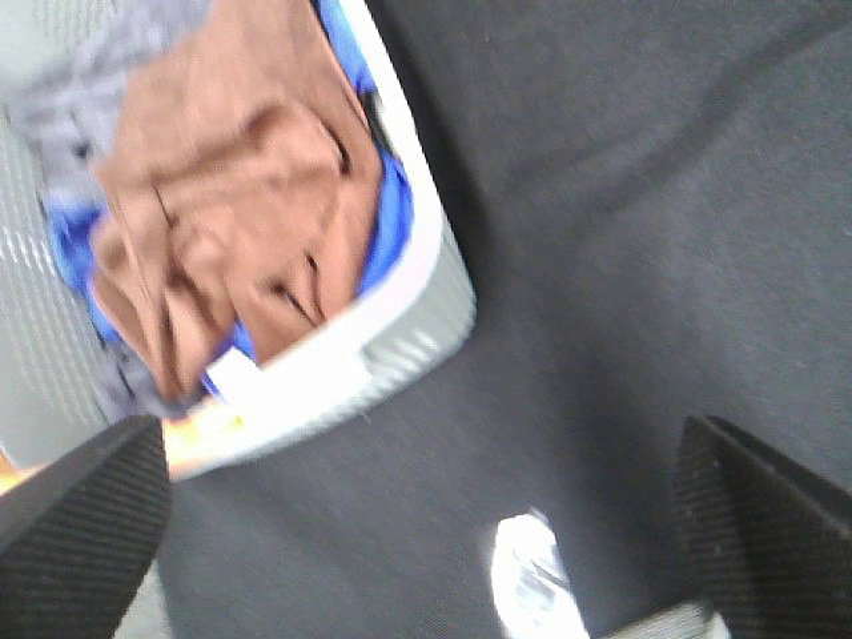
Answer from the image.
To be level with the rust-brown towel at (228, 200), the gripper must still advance 318 millimeters.
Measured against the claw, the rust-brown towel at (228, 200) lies left.
